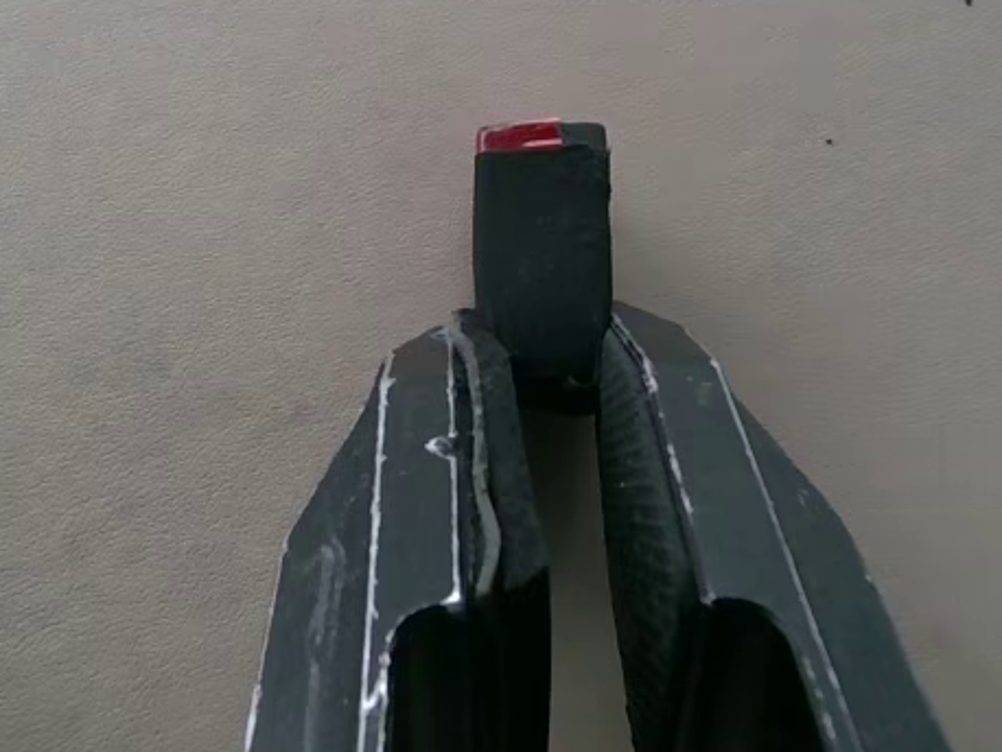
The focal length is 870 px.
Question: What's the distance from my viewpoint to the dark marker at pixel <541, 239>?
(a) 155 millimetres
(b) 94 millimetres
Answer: b

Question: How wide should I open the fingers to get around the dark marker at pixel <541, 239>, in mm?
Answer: 15 millimetres

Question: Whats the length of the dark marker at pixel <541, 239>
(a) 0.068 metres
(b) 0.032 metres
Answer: b

